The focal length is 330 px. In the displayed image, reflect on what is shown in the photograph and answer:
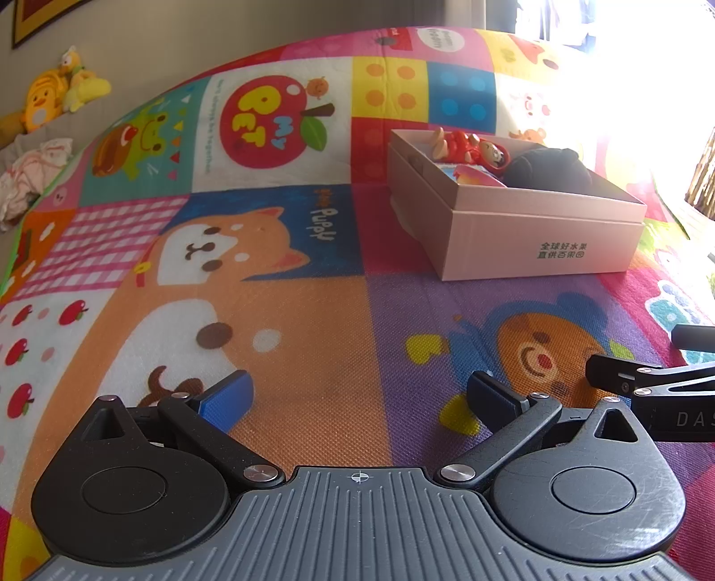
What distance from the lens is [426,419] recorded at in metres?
0.14

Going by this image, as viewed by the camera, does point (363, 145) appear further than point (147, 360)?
Yes

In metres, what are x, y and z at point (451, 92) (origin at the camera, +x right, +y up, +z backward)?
(0.124, 0.269, -0.373)

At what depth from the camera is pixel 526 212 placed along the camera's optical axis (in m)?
0.20

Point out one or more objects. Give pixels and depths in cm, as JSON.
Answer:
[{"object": "play mat", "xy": [286, 340], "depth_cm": 18.1}]

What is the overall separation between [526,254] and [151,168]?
43.9 cm

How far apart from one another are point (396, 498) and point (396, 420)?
8.9 cm

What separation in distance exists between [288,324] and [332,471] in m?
0.13

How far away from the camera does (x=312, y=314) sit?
19.7 cm

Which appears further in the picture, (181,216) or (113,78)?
(113,78)

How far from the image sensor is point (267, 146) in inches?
14.70

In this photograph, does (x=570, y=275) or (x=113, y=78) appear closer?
(x=570, y=275)

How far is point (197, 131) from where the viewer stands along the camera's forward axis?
0.36 metres

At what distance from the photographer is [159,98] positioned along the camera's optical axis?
1.211 feet

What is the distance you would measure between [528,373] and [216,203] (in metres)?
0.34

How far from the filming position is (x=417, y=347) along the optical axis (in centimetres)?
17.6

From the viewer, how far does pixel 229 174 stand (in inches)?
14.71

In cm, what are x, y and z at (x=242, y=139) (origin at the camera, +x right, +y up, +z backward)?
(-14.4, 19.3, -36.8)
